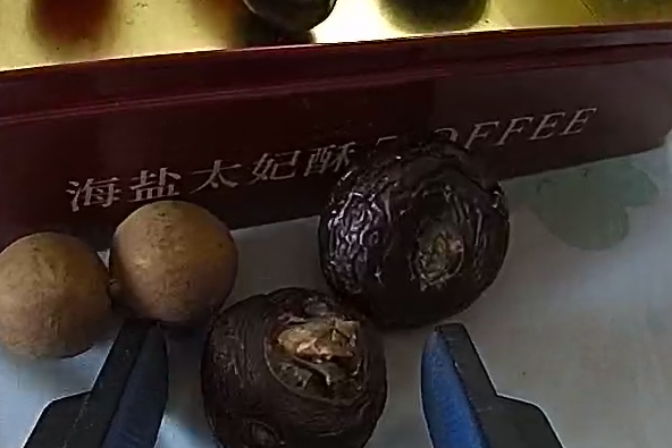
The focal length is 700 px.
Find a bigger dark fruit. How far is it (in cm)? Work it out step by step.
Location: (413, 234)
Edge pixels: (319, 258), (508, 217)
Span in pixels = √((508 - 319)² + (258 - 217)²) = 193 px
Real span ≈ 3.7 cm
Distance from the camera = focal length · real span / span in pixels = 700 · 3.7 / 193 = 13.4 cm
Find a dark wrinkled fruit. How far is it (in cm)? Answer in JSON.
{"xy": [296, 378], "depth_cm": 10.9}
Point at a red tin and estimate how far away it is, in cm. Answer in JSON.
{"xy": [174, 170], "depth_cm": 12.6}
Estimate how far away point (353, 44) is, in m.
0.12
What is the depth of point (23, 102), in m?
0.10
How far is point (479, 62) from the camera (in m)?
0.13
